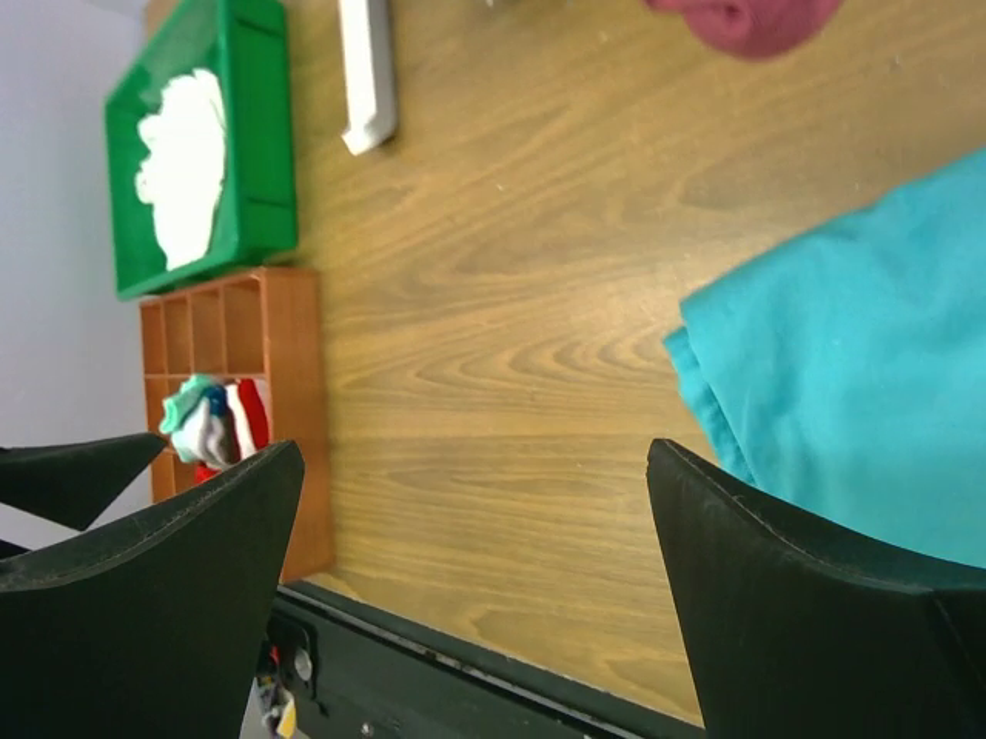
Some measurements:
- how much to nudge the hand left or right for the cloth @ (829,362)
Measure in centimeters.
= right: 12.7
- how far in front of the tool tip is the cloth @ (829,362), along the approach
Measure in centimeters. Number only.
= 6.1
